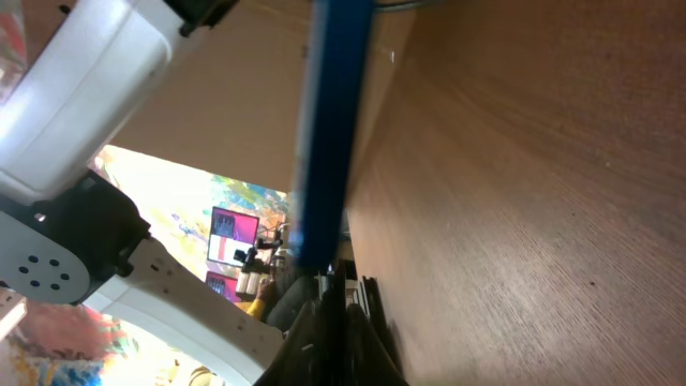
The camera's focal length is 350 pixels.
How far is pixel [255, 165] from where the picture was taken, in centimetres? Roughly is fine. 84 centimetres
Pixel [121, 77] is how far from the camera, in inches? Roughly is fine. 9 inches
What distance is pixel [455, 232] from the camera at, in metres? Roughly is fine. 0.39 metres
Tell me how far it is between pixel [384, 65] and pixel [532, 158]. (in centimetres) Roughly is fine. 54 centimetres
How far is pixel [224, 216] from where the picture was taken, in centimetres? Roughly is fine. 299 centimetres
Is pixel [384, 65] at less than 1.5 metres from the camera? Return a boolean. true
